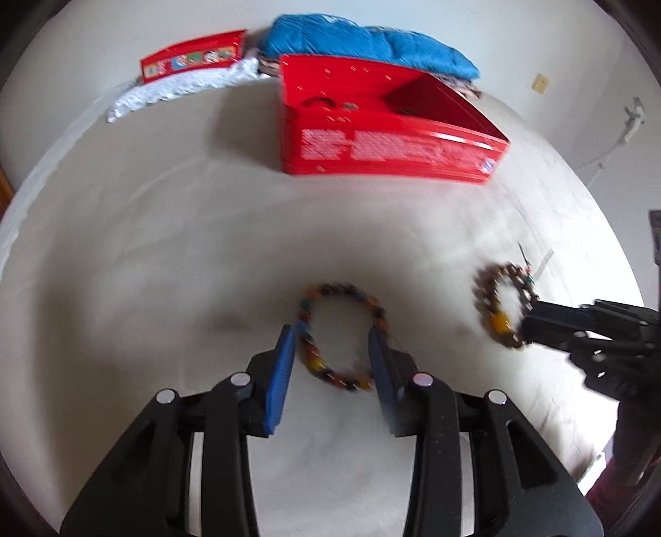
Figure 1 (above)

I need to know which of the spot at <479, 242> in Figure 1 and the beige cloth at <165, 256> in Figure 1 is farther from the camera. The spot at <479, 242> in Figure 1 is the more distant one.
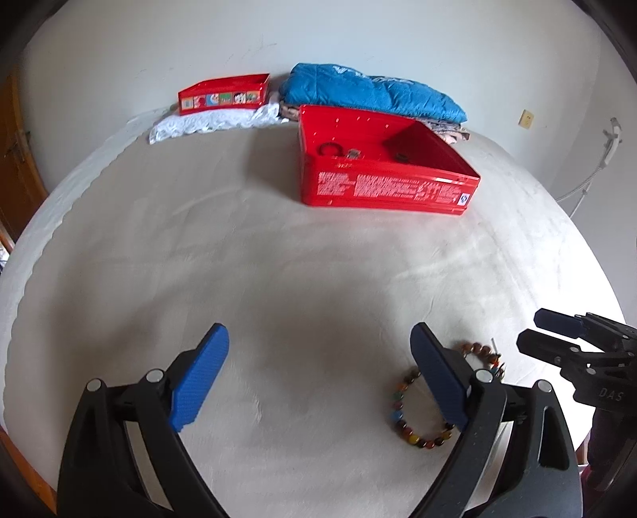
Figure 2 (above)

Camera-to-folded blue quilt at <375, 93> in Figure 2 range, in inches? Estimated at 18.1 in.
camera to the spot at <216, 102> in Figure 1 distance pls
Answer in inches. 11.5 in, roughly.
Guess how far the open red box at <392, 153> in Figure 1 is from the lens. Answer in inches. 8.3 in from the camera.
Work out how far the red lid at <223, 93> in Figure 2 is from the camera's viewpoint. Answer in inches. I'd say 17.6 in.
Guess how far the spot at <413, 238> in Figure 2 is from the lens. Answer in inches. About 10.7 in.
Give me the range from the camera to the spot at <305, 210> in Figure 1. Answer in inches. It's roughly 7.7 in from the lens.
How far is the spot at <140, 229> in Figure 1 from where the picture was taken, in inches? I'd estimate 6.6 in.
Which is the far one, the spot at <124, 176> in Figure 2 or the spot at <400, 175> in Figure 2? The spot at <124, 176> in Figure 2, I'd say.
